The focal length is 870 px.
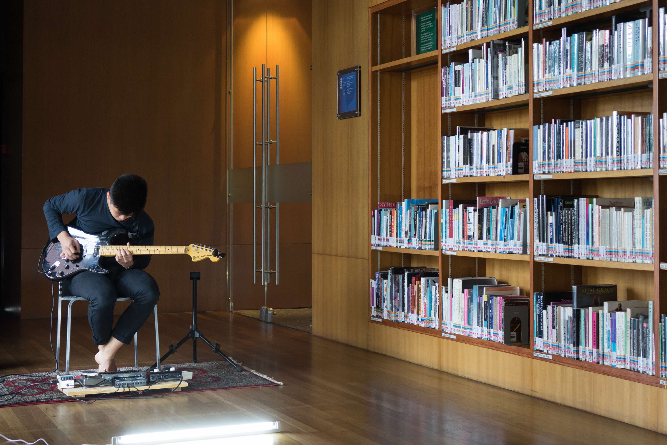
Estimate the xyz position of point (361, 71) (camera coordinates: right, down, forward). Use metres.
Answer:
(0.21, -1.12, 6.35)

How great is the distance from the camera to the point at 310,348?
6.38 meters

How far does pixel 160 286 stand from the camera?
876 cm

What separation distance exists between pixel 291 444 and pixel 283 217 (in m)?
4.59

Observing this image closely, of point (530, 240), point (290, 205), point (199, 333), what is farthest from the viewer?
point (290, 205)

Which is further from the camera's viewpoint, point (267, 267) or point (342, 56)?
point (267, 267)

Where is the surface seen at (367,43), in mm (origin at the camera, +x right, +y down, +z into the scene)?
(250, -1305, 6282)

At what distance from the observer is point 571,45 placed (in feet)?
14.6

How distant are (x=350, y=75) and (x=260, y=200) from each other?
2.28m

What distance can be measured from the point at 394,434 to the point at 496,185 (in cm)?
219

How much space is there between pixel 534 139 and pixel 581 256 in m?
0.71

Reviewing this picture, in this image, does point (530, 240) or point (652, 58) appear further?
point (530, 240)

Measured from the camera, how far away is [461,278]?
17.6 ft

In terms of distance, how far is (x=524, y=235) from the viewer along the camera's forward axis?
15.7 feet

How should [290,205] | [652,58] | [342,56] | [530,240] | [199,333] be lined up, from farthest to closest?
[290,205] > [342,56] > [199,333] > [530,240] > [652,58]

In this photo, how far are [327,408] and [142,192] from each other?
161 cm

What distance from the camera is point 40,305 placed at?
329 inches

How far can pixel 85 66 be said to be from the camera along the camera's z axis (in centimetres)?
849

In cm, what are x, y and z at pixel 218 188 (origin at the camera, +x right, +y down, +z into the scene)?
(-120, -36, 905)

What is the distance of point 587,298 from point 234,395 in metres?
1.93

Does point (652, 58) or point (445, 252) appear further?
point (445, 252)

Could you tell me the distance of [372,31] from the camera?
20.5 ft

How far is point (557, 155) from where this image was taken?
14.9 feet
